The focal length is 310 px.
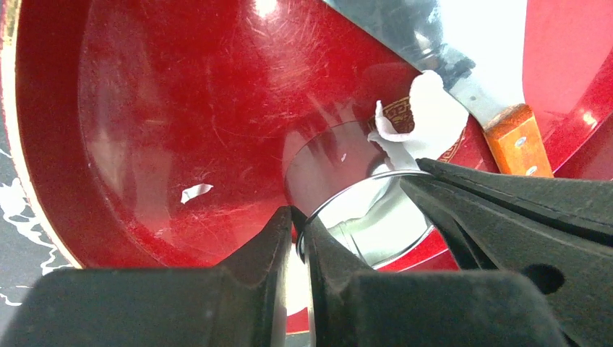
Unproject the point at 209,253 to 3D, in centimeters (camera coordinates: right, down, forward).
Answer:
(-5.1, 4.2, 17.2)

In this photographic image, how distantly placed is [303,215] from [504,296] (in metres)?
0.10

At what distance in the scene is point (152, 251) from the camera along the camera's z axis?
15.7 cm

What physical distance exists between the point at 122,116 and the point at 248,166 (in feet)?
0.17

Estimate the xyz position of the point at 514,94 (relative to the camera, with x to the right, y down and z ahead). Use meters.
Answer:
(0.100, -0.038, 0.144)

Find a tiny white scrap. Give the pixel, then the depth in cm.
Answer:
[195,191], 13.9 cm

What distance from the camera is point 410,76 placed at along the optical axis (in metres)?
0.13

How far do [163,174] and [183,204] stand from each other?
0.02m

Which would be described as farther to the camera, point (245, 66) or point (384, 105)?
point (384, 105)

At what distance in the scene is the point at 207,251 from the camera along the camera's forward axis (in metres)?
0.17

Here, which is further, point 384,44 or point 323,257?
point 384,44

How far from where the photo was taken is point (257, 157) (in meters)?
0.14

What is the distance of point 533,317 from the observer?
0.03 m

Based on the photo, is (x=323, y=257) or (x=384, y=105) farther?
(x=384, y=105)

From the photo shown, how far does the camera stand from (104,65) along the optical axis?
0.09 m

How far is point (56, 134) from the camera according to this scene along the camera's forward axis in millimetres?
93

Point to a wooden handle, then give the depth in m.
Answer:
(517, 141), 0.156 m

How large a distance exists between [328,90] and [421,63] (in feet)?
0.13

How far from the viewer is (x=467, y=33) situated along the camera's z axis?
4.71 inches

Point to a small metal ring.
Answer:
[362,216]
